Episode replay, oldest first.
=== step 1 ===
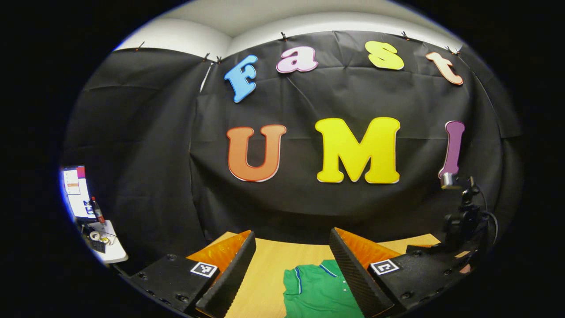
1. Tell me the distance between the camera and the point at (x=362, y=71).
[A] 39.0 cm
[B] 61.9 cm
A
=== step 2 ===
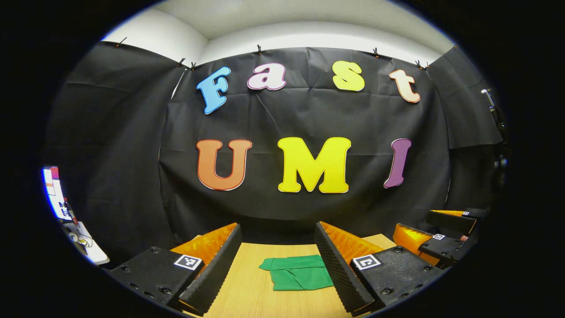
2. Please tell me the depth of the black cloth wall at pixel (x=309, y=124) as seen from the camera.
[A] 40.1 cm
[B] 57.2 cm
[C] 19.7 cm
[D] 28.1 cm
B
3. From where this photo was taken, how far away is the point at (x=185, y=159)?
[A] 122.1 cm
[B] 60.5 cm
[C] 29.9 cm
B
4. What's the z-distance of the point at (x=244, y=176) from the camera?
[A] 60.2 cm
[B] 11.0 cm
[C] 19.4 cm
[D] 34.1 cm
A
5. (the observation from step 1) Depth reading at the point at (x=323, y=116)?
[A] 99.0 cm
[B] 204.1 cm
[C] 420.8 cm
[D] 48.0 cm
D
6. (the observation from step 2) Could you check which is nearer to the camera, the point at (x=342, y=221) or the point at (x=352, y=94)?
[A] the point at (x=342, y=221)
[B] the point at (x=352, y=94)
B
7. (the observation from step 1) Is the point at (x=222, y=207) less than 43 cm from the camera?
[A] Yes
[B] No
B
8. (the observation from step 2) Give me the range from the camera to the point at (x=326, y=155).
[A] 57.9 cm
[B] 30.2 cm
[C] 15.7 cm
A
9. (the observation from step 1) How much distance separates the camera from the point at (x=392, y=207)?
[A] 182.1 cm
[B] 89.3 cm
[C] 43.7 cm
C
